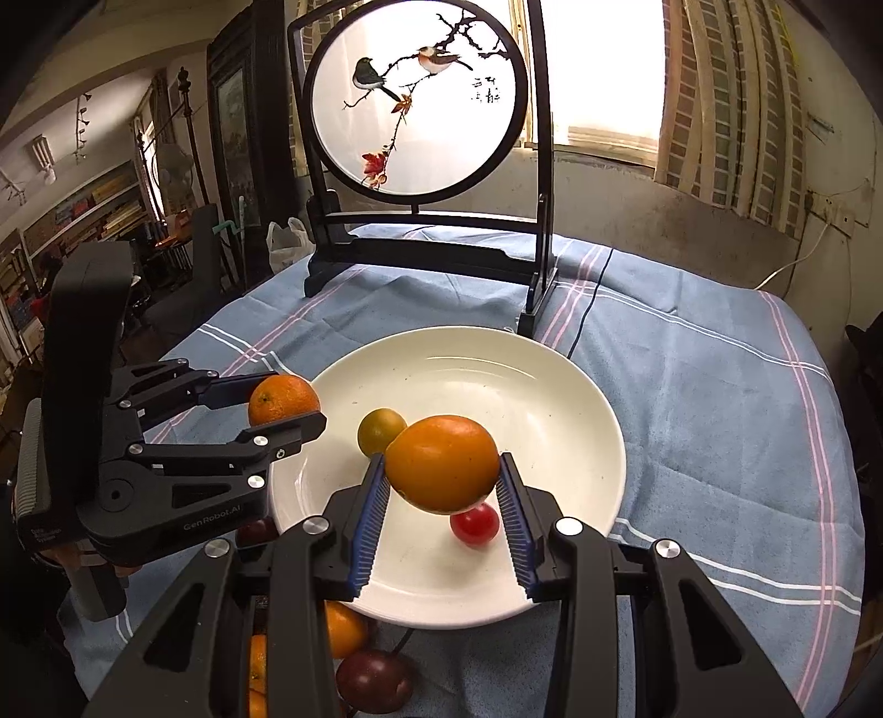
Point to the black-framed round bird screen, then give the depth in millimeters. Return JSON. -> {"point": [414, 99], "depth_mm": 301}
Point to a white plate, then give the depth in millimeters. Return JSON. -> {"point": [530, 380], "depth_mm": 291}
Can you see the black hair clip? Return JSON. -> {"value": false}
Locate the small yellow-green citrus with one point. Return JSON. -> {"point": [380, 431]}
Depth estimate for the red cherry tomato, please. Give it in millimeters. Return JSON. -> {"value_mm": 185}
